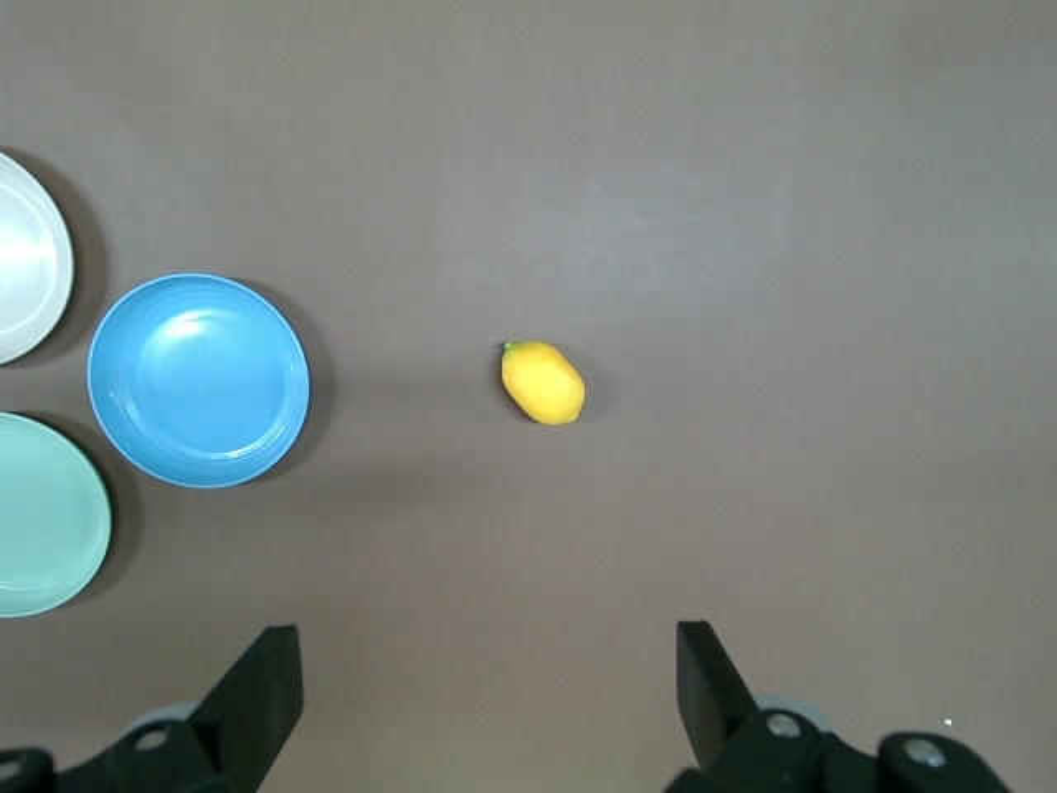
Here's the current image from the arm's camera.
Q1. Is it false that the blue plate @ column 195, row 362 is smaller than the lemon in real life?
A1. Yes.

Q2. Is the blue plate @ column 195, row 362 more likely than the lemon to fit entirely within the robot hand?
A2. No.

